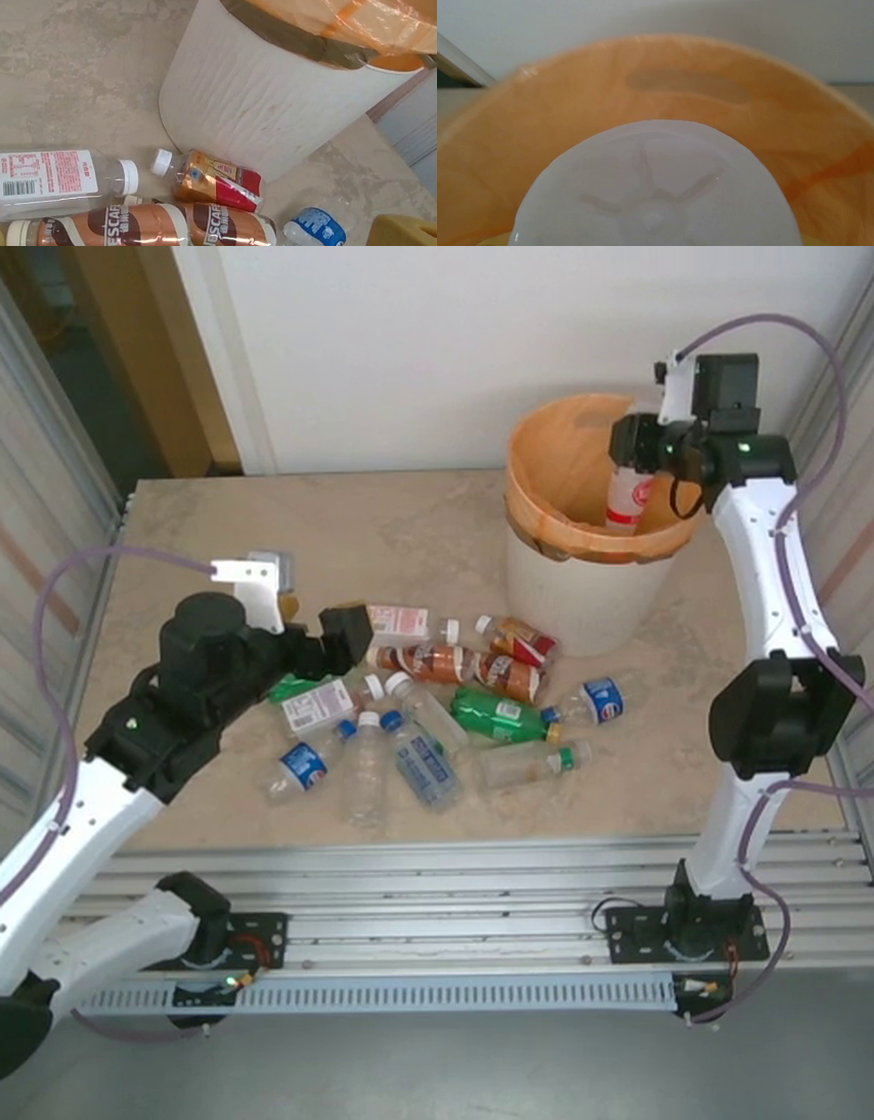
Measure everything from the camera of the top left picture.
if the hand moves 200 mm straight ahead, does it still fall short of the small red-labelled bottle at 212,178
Yes.
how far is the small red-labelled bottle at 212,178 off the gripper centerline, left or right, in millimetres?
54 mm to the right.
